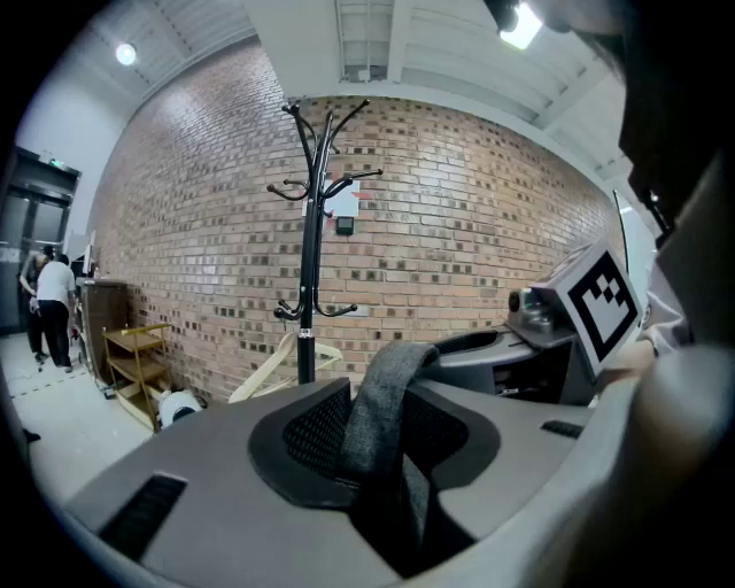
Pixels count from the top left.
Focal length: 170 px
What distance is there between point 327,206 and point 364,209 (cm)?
roughly 19.1 centimeters

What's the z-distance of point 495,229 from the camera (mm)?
roughly 850 millimeters

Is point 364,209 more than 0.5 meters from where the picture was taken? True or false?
true

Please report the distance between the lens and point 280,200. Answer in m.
roughly 0.813 meters

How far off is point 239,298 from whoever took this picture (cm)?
roughly 82.3 centimeters

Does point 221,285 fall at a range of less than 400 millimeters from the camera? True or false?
false

